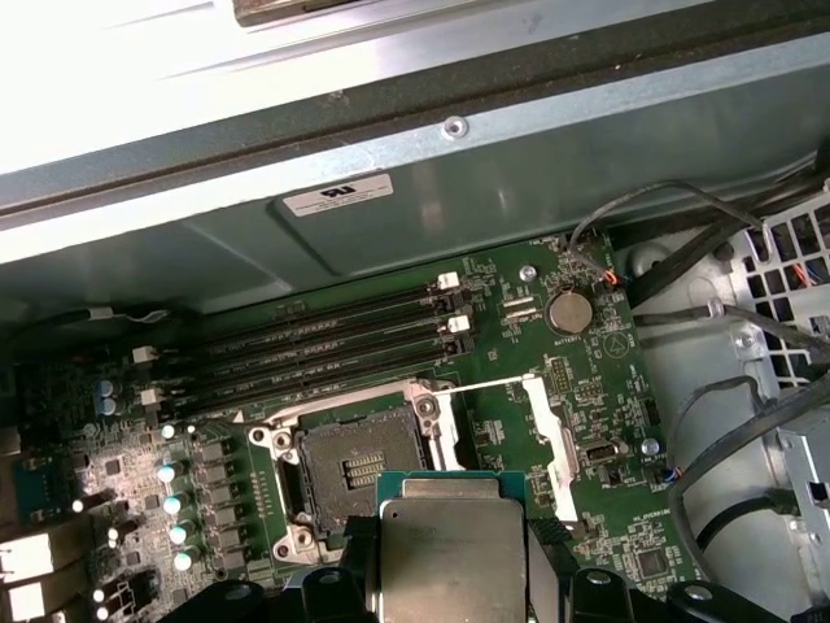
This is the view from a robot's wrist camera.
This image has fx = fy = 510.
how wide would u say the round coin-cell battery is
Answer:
2.1 centimetres.
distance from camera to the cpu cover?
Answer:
24.4 centimetres.
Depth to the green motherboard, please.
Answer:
24.7 centimetres.
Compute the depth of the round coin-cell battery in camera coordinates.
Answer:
24.6 centimetres.
